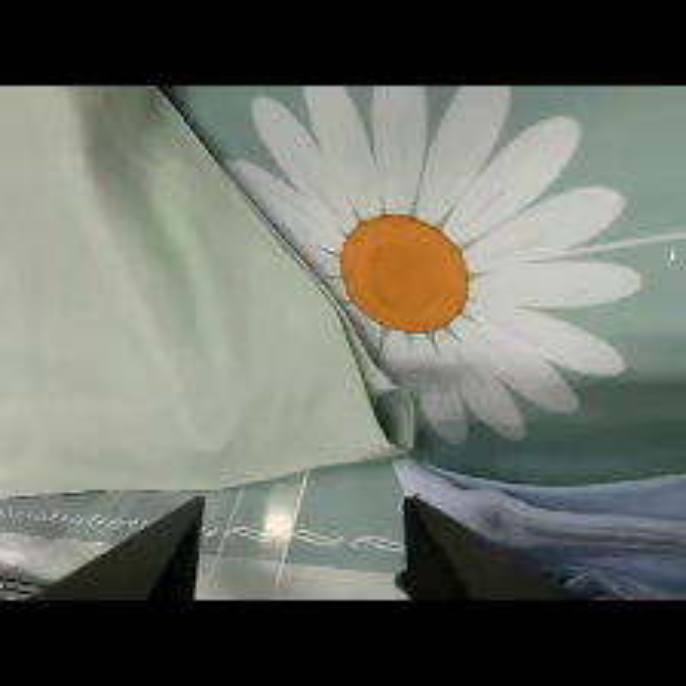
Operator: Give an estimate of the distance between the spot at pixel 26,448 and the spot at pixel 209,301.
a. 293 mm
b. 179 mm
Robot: b
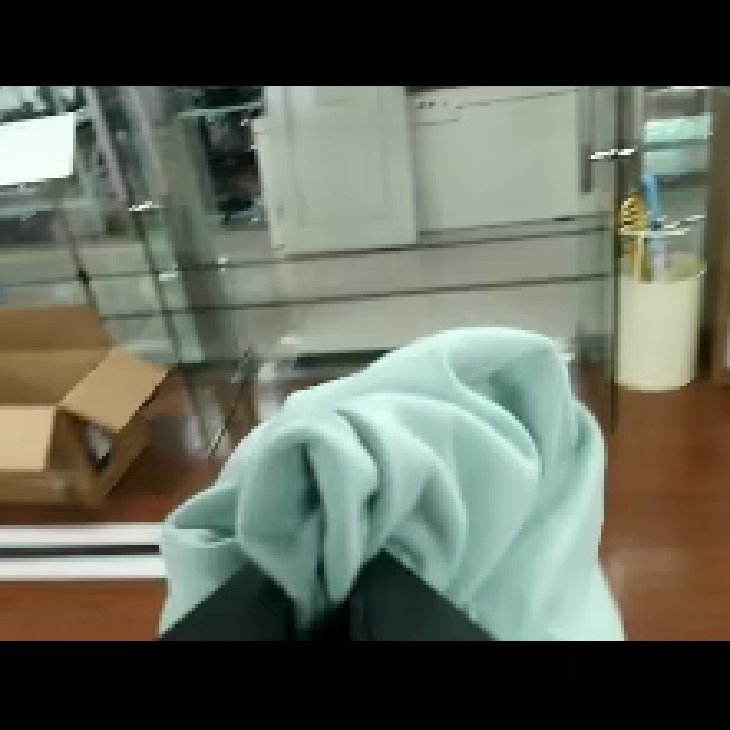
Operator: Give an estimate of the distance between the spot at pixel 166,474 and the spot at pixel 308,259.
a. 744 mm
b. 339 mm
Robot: a
